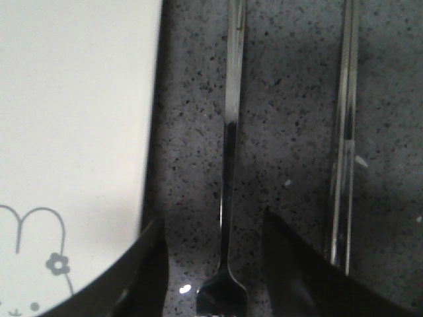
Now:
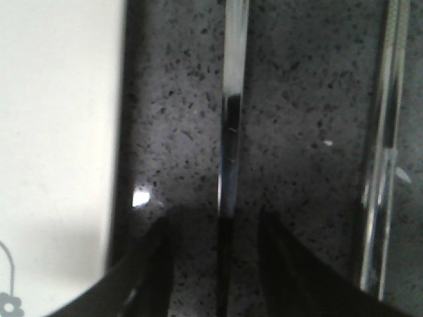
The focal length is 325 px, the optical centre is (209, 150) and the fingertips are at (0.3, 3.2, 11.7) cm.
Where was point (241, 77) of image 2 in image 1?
[237, 98]
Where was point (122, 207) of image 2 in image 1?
[149, 186]
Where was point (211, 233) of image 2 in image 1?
[216, 206]
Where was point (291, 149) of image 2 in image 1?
[276, 142]
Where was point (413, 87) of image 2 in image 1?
[365, 96]
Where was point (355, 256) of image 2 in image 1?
[328, 225]
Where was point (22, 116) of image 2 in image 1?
[79, 118]
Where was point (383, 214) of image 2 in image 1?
[346, 191]
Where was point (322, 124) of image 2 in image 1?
[299, 124]
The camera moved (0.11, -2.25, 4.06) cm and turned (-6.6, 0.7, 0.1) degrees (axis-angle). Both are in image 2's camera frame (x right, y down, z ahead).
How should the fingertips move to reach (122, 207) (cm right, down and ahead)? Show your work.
Same point in image 1: (149, 186)
Lens distortion: small
Corrected for the turn = (149, 186) rotated by (6.6, -0.7, -0.1) degrees = (145, 149)
Parallax in y = 149 − 207 = -58 px
Pixels from centre = 149 − 150 = -1 px
Depth = (focal length × move down − pixels from centre × move ahead) / parallax = (325 × (-2.25) − (-1) × 4.06) / (-58) = (-731.25 − (-4.06)) / (-58) = -727.19 / (-58) = 12.5 cm
Right of the camera = (x − centre x) × depth / focal length = (122 − 209) × 12.5 / 325 = -3.3 cm
Down from the camera = (y − centre y) × depth / focal length = (207 − 150) × 12.5 / 325 = 2.2 cm
Offset = (right, down, depth) − fingertips = (-3.3, 2.2, 12.5) − (0.3, 3.2, 11.7) = (-3.6, -1.0, 0.8) cm
If I closed now, would that point be between the fingertips? maybe
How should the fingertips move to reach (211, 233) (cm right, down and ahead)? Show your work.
Same point in image 1: (216, 206)
Lens distortion: small
Corrected for the turn = (216, 206) rotated by (6.6, -0.7, -0.1) degrees = (212, 168)
Parallax in y = 168 − 233 = -65 px
Pixels from centre = 168 − 150 = 18 px
Depth = (focal length × move down − pixels from centre × move ahead) / parallax = (325 × (-2.25) − 18 × 4.06) / (-65) = (-731.25 − 73.08) / (-65) = -804.33 / (-65) = 12.4 cm
Right of the camera = (x − centre x) × depth / focal length = (211 − 209) × 12.4 / 325 = 0.1 cm
Down from the camera = (y − centre y) × depth / focal length = (233 − 150) × 12.4 / 325 = 3.2 cm
Offset = (right, down, depth) − fingertips = (0.1, 3.2, 12.4) − (0.3, 3.2, 11.7) = (-0.2, 0.0, 0.7) cm
If I closed now, would that point be between the fingertips? maybe
